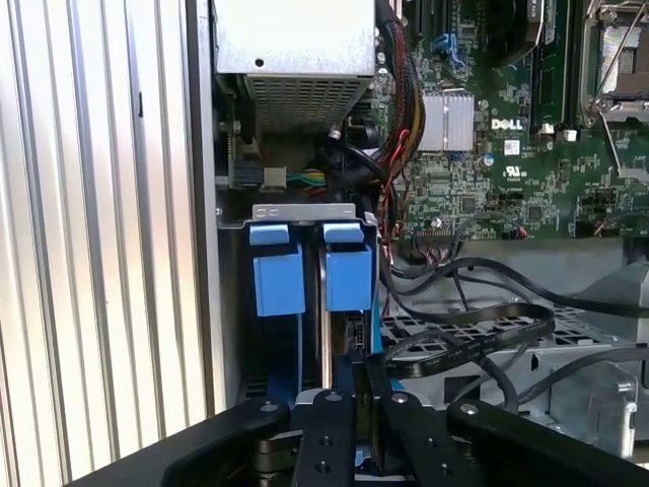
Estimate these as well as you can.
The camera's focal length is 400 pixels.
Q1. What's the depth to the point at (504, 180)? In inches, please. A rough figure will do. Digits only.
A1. 13

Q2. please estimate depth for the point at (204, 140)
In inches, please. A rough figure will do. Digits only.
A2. 6

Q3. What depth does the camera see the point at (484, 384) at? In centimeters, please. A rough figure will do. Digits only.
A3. 25

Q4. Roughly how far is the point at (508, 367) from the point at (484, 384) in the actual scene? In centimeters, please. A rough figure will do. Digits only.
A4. 2

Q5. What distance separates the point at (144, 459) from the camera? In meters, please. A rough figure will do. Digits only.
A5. 0.08

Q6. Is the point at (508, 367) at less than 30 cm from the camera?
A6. Yes.

